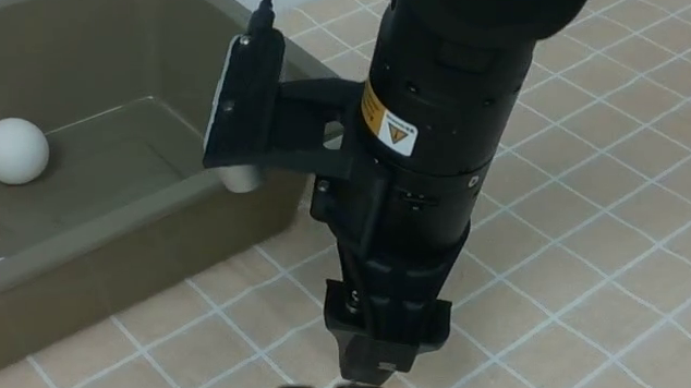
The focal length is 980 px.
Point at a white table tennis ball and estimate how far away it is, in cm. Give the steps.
Location: (15, 143)
Edge pixels: (14, 118), (14, 184)
Size in the image = 184 - 118 = 66 px
Physical size ≈ 4.1 cm
Distance = focal length * physical size / size in the image = 980 * 4.1 / 66 = 60.9 cm
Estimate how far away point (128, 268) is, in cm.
50.5
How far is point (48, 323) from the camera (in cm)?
49.7
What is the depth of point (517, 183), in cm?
65.5
